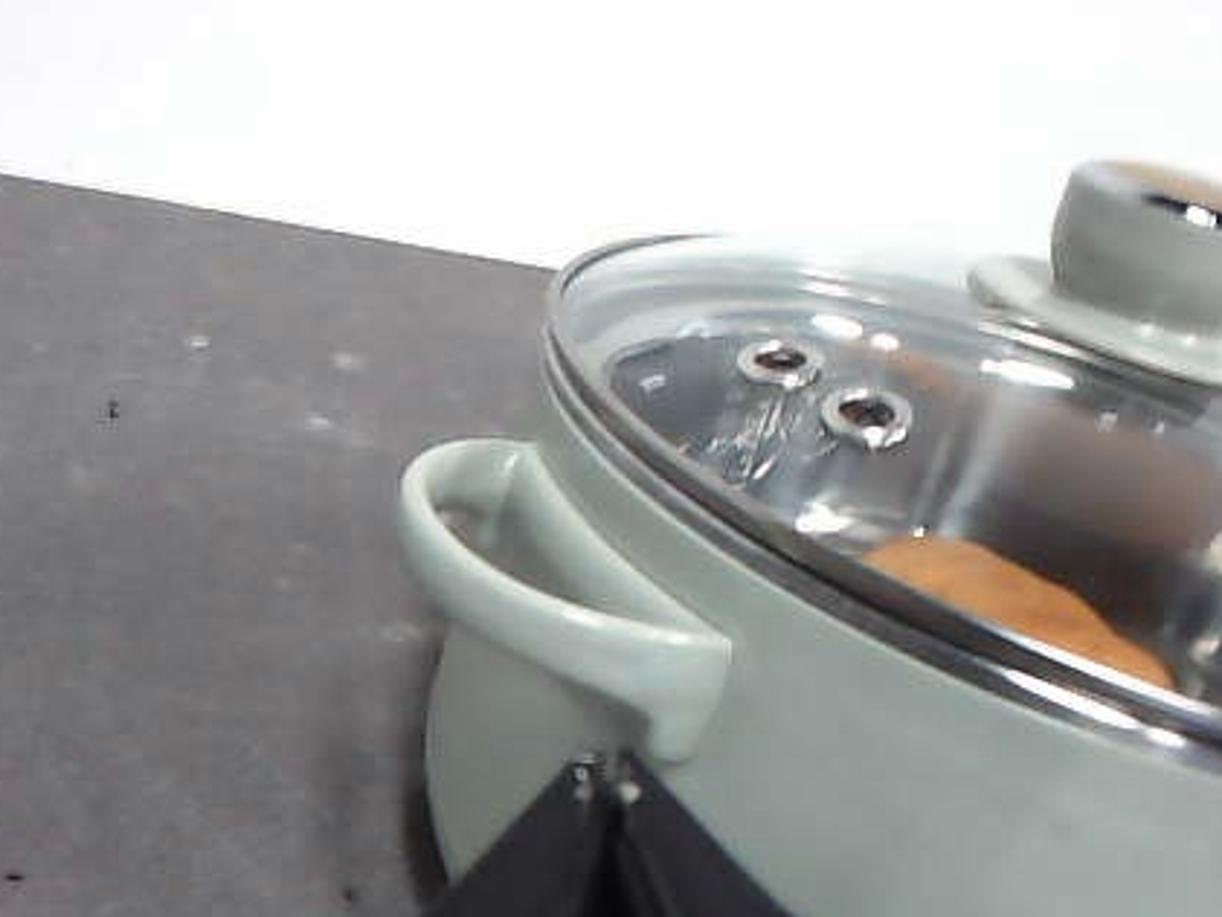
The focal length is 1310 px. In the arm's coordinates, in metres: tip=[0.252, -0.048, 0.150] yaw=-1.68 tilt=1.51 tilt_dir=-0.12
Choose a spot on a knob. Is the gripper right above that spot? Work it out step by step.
Knob: pixel (1159, 248)
Where the gripper would land: below the image
Offset right in the image: about 0.094 m
Offset up in the image: about 0.139 m
Image right, in the arm's axes = (cos(yaw), sin(yaw)) = (cos(-1.68), sin(-1.68)) = (-0.109, -0.994)
Image up, in the arm's axes = (-sin(yaw), cos(yaw)) = (0.994, -0.109)
Move = offset right * image right + offset up * image up = 0.094 * (-0.109, -0.994) + 0.139 * (0.994, -0.109) = (0.128, -0.109) m
Target = tip + move = (0.252, -0.048) + (0.128, -0.109) = (0.380, -0.157) m
Distance to move = sqrt(0.128^2 + (-0.109)^2) = 0.168 m
Lined up (within 0.02 m)? 0.168 >= 0.02, so no
